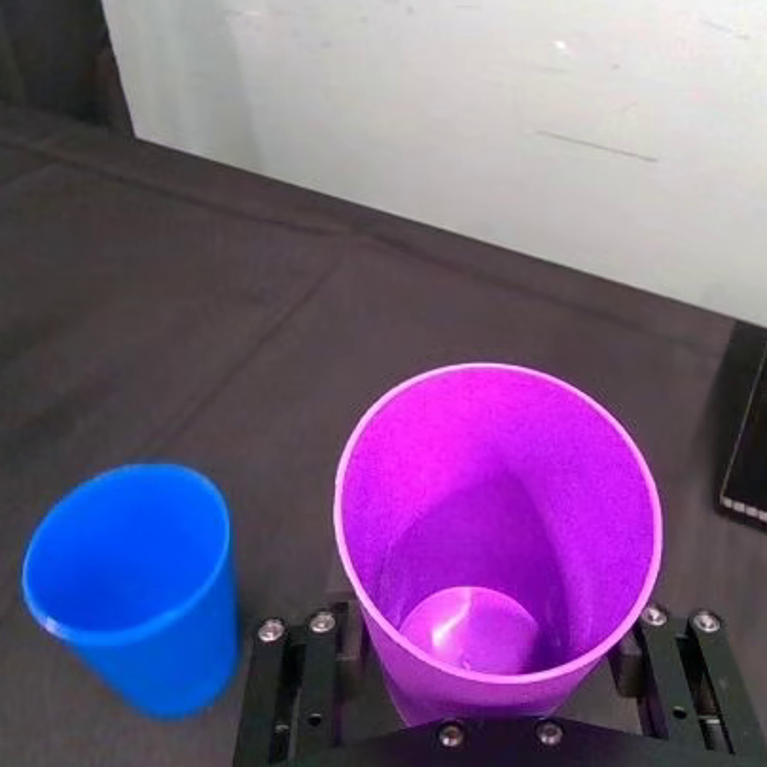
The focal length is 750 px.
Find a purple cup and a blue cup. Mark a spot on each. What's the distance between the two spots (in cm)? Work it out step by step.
Purple cup: at (499, 512), depth ≈ 18.4 cm
Blue cup: at (129, 559), depth ≈ 28.0 cm
Difference in the image plane ≈ 13.8 cm
Depth difference = 28.0 − 18.4 = 9.6 cm
Distance = √(difference in the image plane² + depth difference²) = √(13.8² + 9.6²) = 16.8 cm
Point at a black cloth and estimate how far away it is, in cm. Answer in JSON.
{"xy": [91, 302], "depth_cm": 45.7}
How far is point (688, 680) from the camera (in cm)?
14.6
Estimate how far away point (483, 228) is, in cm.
83.9
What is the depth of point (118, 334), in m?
0.435
